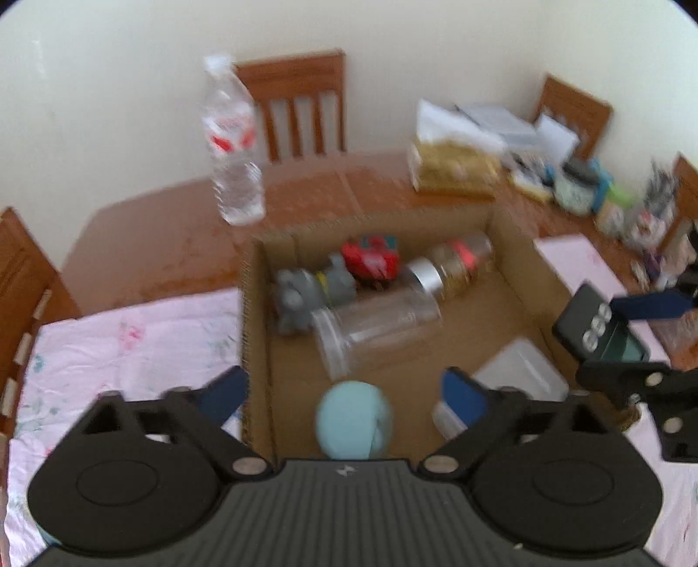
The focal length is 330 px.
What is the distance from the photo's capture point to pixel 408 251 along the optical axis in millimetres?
316

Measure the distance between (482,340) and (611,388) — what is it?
0.504 feet

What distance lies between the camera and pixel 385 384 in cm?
23.7

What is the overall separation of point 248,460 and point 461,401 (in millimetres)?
87

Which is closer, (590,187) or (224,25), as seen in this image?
(590,187)

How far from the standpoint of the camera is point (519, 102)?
1.126 meters

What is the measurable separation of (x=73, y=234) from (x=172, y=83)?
32.08 inches

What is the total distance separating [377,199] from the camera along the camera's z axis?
0.436 m

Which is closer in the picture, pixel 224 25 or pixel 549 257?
pixel 549 257

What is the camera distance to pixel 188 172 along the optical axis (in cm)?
106.6

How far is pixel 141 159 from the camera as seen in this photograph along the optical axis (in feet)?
3.171

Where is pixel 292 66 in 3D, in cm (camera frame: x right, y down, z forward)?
(-17.0, -72.7, 85.5)

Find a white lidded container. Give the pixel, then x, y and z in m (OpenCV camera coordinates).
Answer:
(523, 371), at (0.118, 0.052, 0.188)

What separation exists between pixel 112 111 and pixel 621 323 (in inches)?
53.35

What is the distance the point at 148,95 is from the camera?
81.1 cm

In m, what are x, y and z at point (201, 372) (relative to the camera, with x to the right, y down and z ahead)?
(-0.125, 0.069, 0.256)

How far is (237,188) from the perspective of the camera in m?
0.371

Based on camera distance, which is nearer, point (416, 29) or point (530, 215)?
point (530, 215)
